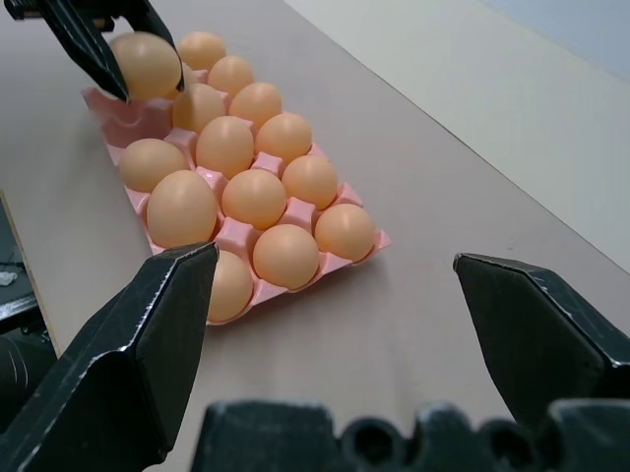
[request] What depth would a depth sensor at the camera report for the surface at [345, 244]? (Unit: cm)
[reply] 23.8
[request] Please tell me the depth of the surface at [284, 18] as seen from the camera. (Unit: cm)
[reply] 52.4
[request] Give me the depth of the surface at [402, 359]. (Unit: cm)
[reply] 22.6
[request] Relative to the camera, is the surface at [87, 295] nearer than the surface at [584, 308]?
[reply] No
